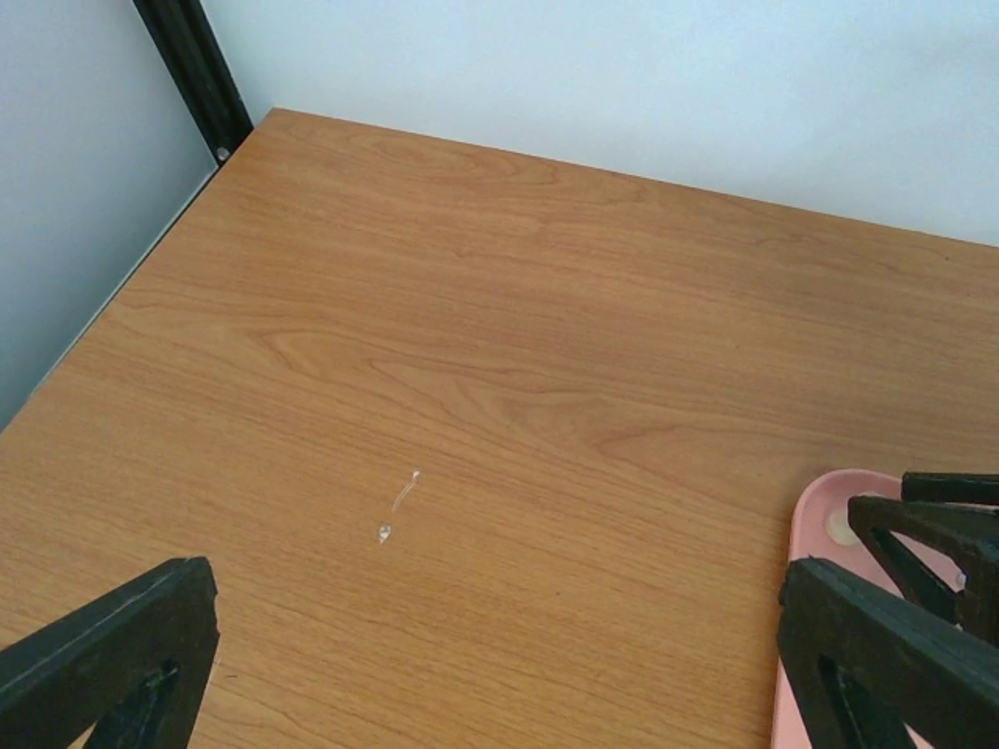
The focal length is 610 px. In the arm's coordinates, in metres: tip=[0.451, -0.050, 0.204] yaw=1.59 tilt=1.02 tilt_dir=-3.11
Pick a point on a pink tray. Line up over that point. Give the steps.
Pink tray: at (828, 495)
Spot straight below the gripper: (502, 710)
Error right in the image ≈ 0.155 m
Error up in the image ≈ 0.089 m
Image right, in the arm's axes = (cos(yaw), sin(yaw)) = (cos(1.59), sin(1.59)) = (-0.019, 1.000)
Image up, in the arm's axes = (-sin(yaw), cos(yaw)) = (-1.000, -0.019)
Move = error right × image right + error up × image up = 0.155 × (-0.019, 1.000) + 0.089 × (-1.000, -0.019) = (-0.092, 0.153) m
New position = tip + move = (0.451, -0.050) + (-0.092, 0.153) = (0.359, 0.103) m
Length of the move = √((-0.092)² + 0.153²) = 0.179 m
Lined up before moving (within 0.02 m)? 0.179 ≥ 0.02, so no
